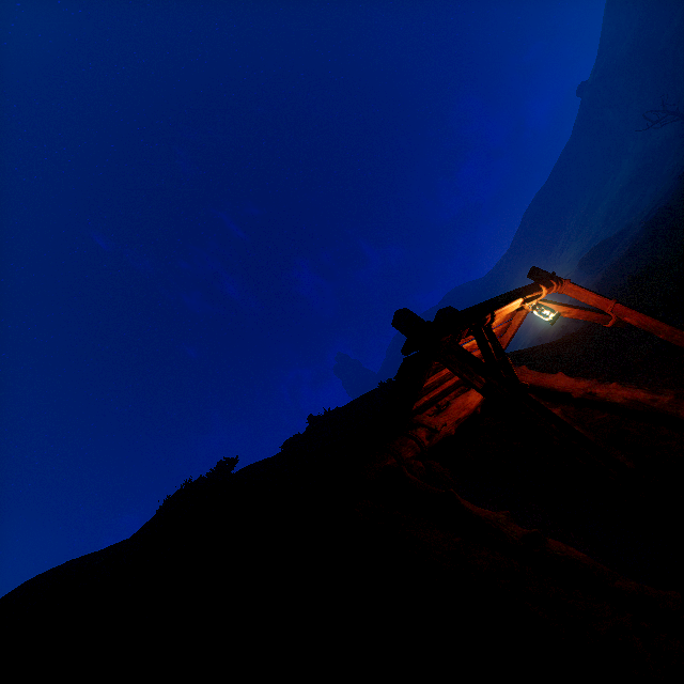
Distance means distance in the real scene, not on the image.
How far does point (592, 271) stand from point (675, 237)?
3213cm

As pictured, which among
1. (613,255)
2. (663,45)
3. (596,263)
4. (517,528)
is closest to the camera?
(517,528)

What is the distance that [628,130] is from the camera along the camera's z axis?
203ft

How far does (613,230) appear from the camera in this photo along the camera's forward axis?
52094 mm

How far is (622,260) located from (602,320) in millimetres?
32149

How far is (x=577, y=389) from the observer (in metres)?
7.10

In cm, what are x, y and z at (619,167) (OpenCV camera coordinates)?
(5210, -3283, 6425)

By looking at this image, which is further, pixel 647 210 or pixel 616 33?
pixel 616 33

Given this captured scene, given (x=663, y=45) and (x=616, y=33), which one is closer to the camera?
(x=663, y=45)

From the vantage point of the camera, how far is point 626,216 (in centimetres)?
5041

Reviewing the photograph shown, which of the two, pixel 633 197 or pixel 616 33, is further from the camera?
pixel 616 33

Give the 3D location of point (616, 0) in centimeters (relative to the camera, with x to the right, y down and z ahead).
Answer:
(5065, -6309, 6319)

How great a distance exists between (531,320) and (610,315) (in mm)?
64327

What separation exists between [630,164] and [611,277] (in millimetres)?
44584

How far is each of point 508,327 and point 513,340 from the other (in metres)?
69.2

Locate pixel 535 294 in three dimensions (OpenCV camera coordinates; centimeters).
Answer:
(331, -81, 583)

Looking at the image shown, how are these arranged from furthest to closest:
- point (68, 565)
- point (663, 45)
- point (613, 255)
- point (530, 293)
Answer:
point (663, 45), point (613, 255), point (68, 565), point (530, 293)

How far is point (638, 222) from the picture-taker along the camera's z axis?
3812cm

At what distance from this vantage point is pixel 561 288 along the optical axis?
6.88 metres

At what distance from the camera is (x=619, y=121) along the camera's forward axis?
6353cm

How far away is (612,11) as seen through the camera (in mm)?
64125

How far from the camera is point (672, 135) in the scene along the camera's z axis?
151ft

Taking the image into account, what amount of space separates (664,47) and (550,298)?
121ft
